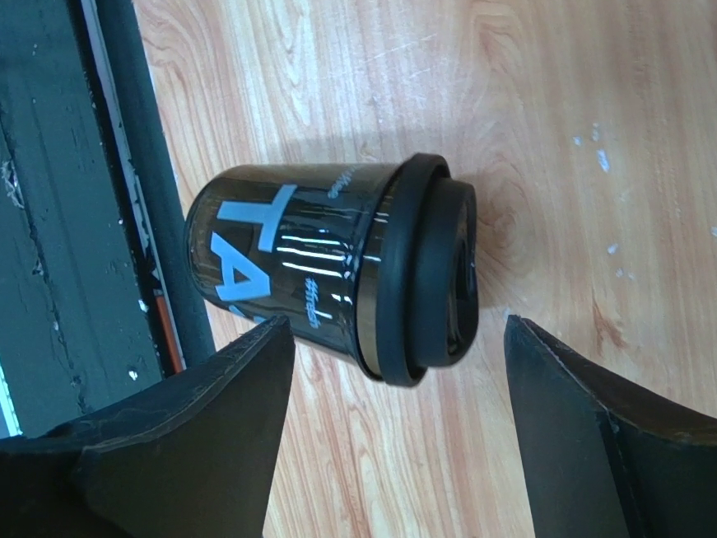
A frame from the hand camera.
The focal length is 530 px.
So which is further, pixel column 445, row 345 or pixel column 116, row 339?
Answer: Pixel column 116, row 339
